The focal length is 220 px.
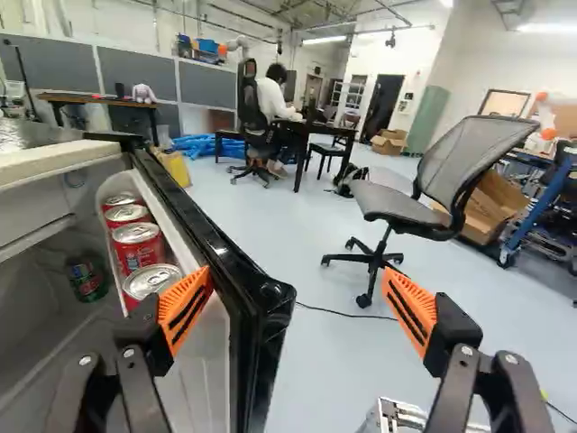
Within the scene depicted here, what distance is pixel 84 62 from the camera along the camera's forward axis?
2285mm

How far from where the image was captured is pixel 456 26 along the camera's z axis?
515.5cm

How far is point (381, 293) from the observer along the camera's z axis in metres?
1.329

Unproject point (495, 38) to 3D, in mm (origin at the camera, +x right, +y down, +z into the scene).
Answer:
(4798, -4520, 4971)

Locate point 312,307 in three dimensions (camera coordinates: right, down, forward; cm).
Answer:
(8.1, 44.3, 116.1)

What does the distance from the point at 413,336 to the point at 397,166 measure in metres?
5.613

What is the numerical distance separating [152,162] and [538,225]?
8.541 ft

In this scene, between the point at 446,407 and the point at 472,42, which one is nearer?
the point at 446,407

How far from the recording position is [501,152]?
0.872m

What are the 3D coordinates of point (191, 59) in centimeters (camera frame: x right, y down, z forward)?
(-152.5, -239.0, 306.8)

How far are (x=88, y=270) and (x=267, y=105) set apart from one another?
214.9 cm

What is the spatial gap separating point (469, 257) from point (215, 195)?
2.450m

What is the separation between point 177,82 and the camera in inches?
117.30

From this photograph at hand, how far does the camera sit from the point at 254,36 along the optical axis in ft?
21.879

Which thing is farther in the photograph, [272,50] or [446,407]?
[272,50]

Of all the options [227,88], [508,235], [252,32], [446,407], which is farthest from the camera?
[252,32]

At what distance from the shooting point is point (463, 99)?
5.811 m

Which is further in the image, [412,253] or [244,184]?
[244,184]

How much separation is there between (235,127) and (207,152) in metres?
0.912

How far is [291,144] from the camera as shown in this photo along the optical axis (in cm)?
263.0

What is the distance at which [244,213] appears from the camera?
195.3 cm

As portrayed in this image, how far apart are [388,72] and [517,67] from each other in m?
2.986

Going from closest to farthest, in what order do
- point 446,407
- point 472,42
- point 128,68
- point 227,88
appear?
point 446,407, point 128,68, point 227,88, point 472,42
